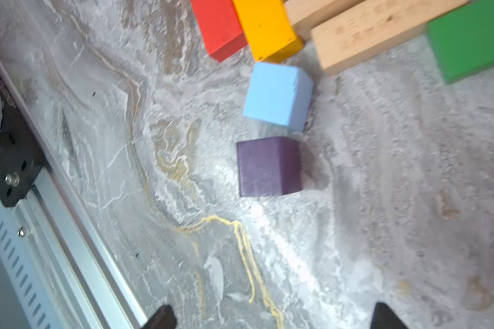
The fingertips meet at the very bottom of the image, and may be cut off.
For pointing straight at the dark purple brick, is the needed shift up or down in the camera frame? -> In my own camera frame, to point at the dark purple brick I have to go up.
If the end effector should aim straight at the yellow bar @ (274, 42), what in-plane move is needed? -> The lateral and vertical move bringing the gripper in line with the yellow bar @ (274, 42) is 0.1 inches right and 2.6 inches up.
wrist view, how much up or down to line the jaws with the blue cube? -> In the tool frame, the up-or-down offset from the tool line to the blue cube is 1.8 inches up.
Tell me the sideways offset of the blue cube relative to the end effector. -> Taken left-right from the claw, the blue cube is located 0.2 inches right.
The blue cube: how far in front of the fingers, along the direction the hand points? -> The axial distance from the jaws to the blue cube is 3.8 inches.
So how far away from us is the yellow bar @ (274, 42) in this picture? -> The depth of the yellow bar @ (274, 42) is 7.0 inches.
